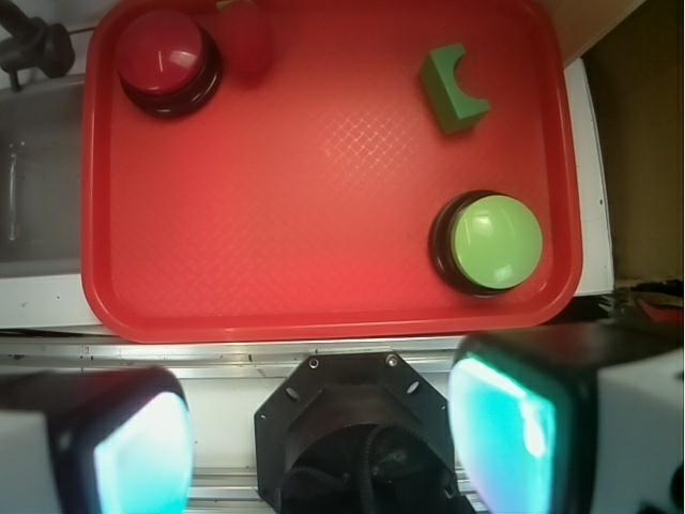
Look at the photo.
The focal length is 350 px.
What's the camera depth reading for the spot at column 568, row 86?
31.3 cm.

need distance the spot at column 486, row 184 to the spot at column 568, row 86
13.5 cm.

For this image, determine the depth of the spot at column 334, row 157.
30.2 cm.

Camera distance of the spot at column 85, row 169?
29.3 cm.

I need to know if the spot at column 199, row 380 is closer than 56 cm to the camera. Answer yes or no.
Yes.

Need depth of the spot at column 161, row 102 from the camera.
28.6 cm.

